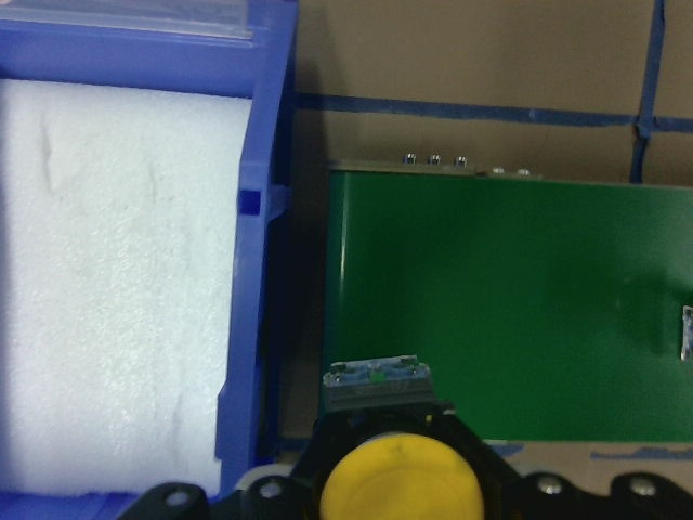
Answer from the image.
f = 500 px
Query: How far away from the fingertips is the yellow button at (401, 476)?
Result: 4.3 cm.
